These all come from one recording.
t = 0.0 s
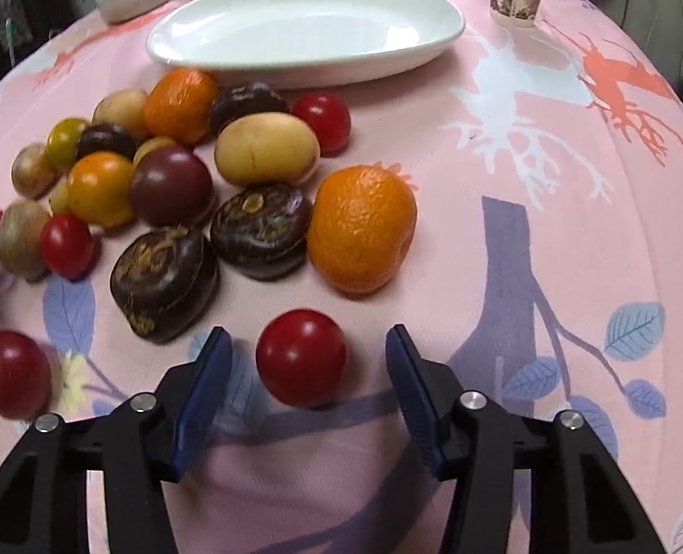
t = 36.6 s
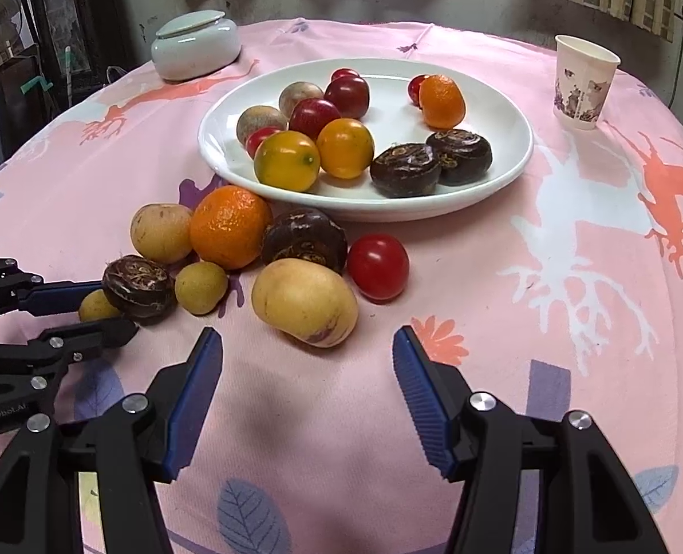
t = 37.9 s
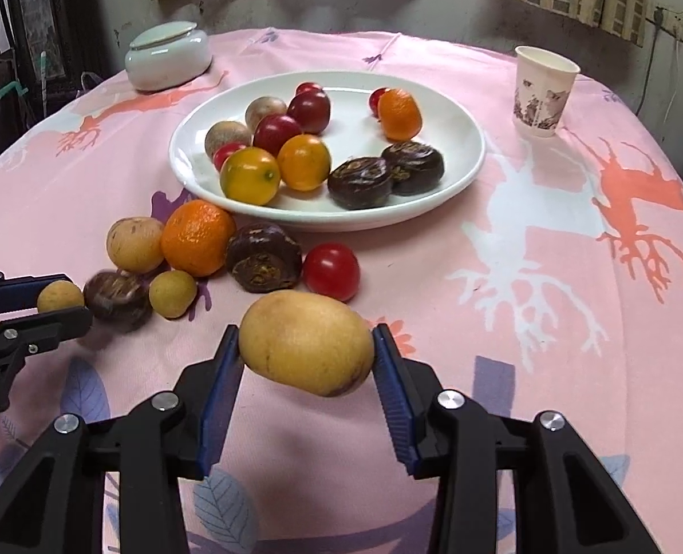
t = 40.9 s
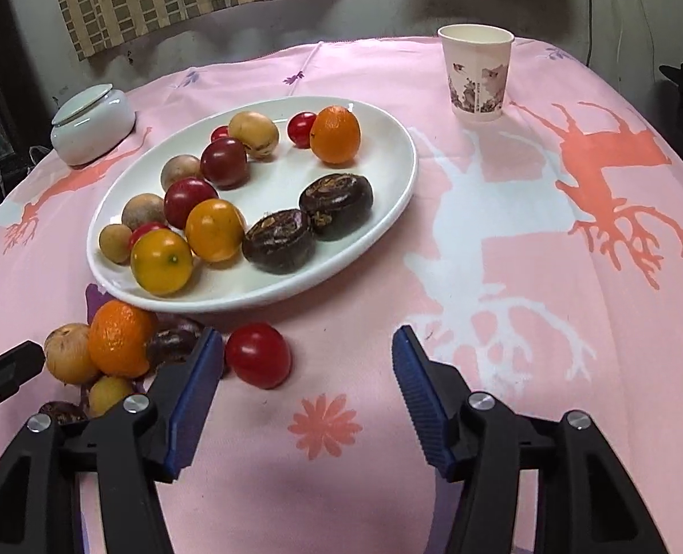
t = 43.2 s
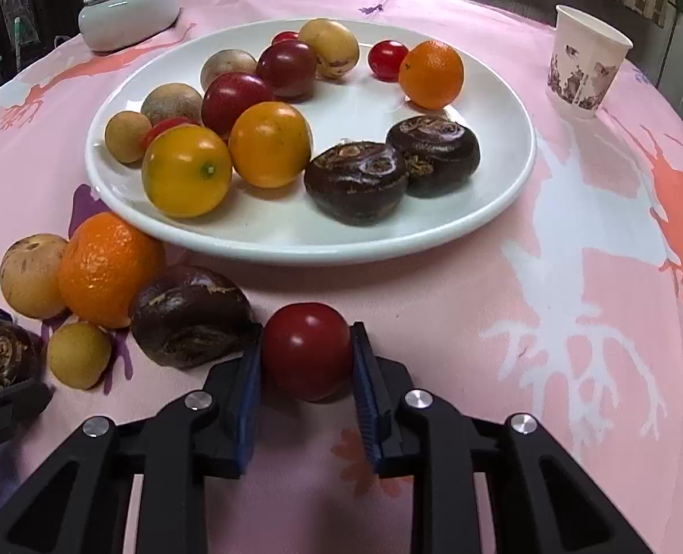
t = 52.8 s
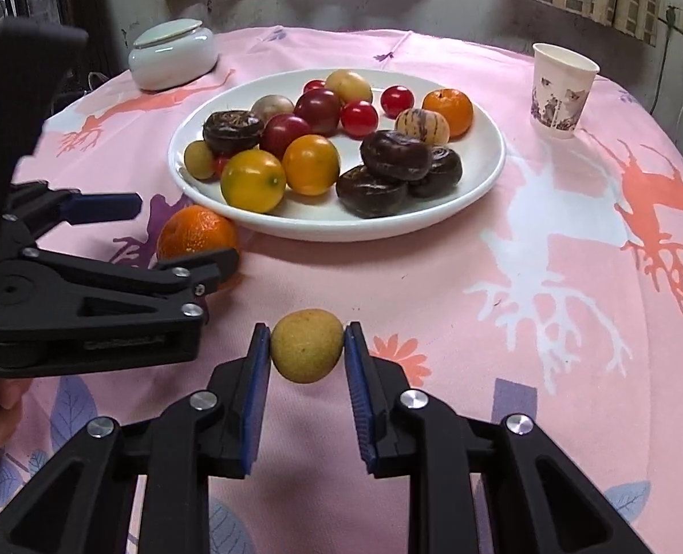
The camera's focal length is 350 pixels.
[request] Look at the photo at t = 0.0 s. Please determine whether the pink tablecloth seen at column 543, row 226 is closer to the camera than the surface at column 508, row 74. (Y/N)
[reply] Y
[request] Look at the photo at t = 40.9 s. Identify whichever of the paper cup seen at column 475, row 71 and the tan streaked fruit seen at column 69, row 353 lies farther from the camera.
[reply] My answer is the paper cup.
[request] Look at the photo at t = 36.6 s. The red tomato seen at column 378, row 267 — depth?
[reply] It's 0.163 meters away.
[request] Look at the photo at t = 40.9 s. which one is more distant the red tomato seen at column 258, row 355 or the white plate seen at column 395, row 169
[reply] The white plate is deeper.
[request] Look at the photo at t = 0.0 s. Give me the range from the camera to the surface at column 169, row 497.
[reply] The surface at column 169, row 497 sits about 0.099 meters away.
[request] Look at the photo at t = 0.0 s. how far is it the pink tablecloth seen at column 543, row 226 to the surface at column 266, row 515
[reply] Estimated: 0.168 meters.
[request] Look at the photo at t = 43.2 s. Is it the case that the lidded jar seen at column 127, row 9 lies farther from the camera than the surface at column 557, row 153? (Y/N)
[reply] Y
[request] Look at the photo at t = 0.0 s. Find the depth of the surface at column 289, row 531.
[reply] It's about 0.095 meters away.
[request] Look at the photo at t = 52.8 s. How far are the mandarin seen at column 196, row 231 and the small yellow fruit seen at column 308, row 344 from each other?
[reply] Estimated: 0.094 meters.
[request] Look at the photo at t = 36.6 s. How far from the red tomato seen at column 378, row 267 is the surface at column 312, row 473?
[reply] My estimate is 0.096 meters.
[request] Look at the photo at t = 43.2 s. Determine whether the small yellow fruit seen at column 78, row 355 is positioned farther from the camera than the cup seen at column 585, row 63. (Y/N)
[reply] N
